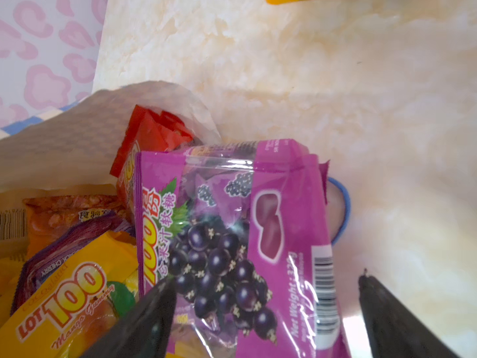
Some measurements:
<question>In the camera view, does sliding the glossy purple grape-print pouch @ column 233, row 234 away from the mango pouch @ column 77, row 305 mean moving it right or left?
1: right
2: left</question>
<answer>1</answer>
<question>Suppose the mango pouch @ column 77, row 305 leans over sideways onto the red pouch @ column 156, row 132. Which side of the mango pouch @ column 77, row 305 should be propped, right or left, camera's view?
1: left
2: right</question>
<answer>2</answer>
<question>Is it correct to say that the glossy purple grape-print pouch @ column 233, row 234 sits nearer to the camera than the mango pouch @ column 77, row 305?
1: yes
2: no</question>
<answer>1</answer>
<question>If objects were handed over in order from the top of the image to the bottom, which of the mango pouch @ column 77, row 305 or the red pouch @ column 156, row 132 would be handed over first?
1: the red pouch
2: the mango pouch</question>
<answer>1</answer>
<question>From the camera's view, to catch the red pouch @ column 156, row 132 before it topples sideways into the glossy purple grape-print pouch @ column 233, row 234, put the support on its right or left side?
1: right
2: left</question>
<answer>1</answer>
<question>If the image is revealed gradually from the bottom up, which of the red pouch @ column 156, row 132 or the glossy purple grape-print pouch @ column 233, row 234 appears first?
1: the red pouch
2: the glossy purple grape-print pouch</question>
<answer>2</answer>
